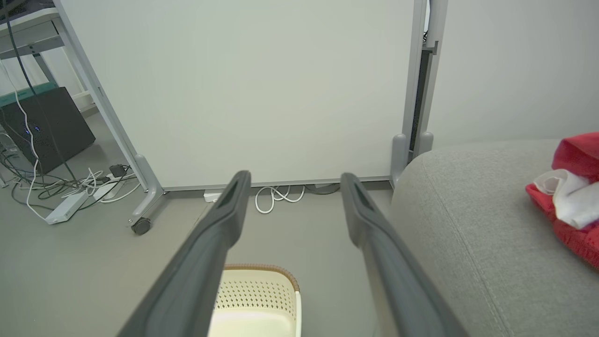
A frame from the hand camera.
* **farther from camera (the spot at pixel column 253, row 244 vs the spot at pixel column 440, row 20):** spot at pixel column 253, row 244
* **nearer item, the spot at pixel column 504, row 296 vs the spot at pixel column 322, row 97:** spot at pixel column 504, row 296
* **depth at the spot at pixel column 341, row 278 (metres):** 0.62
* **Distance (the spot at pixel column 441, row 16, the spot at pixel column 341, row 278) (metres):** 0.72
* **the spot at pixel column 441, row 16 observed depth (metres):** 0.54
